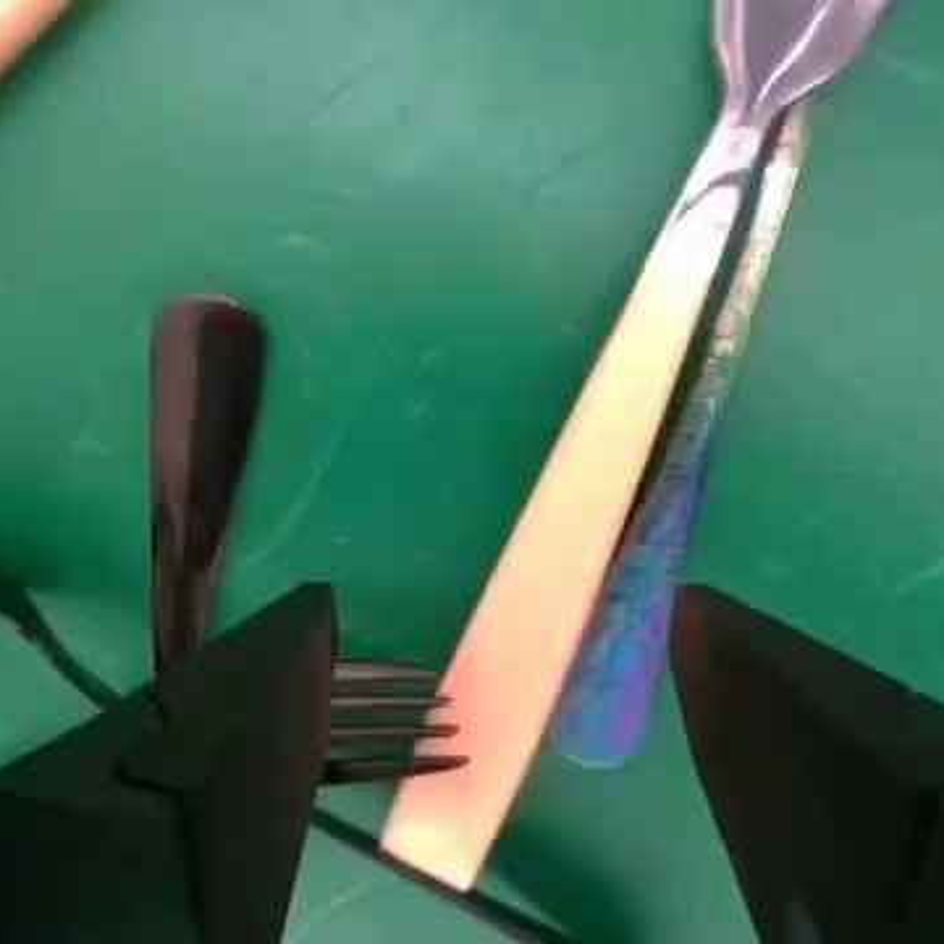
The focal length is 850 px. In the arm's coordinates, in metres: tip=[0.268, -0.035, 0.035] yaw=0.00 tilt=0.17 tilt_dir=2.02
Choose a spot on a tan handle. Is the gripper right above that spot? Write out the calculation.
Tan handle: pixel (523, 638)
Where the gripper would land: (492, 532)
Error right in the picture ≈ 0.005 m
Error up in the picture ≈ -0.016 m
Picture right, in the arm's axes = (cos(yaw), sin(yaw)) = (cos(0.00), sin(0.00)) = (1.000, 0.000)
Picture up, in the arm's axes = (-sin(yaw), cos(yaw)) = (0.000, 1.000)
Move = error right * picture right + error up * picture up = 0.005 * (1.000, 0.000) + (-0.016) * (0.000, 1.000) = (0.005, -0.016) m
New position = tip + move = (0.268, -0.035) + (0.005, -0.016) = (0.273, -0.051) m
Length of the move = sqrt(0.005^2 + (-0.016)^2) = 0.017 m
Lined up (within 0.02 m)? 0.017 < 0.02, so yes
